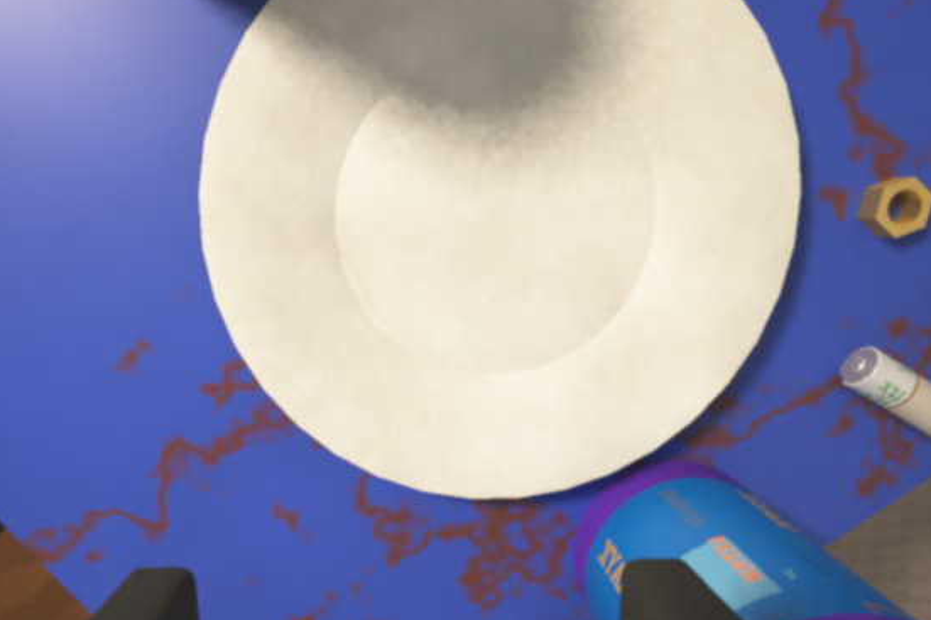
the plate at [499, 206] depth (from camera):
20.6 cm
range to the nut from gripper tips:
21.0 cm
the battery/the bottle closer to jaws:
the bottle
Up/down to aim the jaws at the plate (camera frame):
up
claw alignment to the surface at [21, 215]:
left: 11.8 cm, up: 5.3 cm
